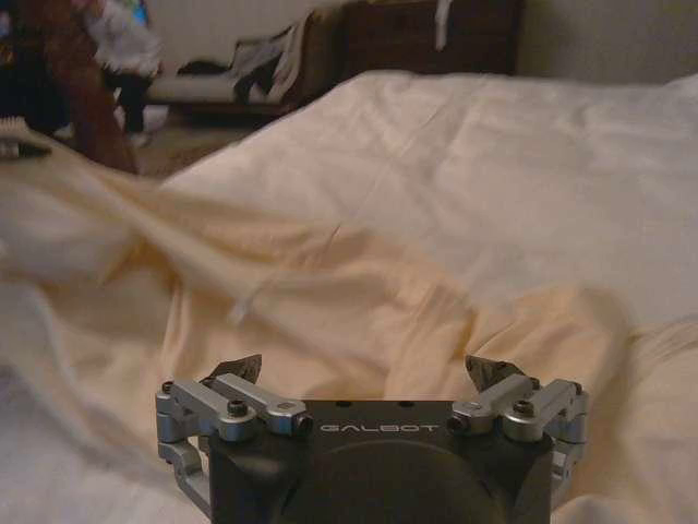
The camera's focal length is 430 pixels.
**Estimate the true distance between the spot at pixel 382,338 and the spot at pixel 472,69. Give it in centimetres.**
Approx. 290.2 centimetres

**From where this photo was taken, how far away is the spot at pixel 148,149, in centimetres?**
Approx. 332.7 centimetres

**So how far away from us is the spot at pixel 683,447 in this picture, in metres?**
Approx. 0.244 metres

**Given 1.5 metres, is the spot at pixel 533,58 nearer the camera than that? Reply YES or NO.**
NO

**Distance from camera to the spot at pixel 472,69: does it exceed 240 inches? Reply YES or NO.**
NO

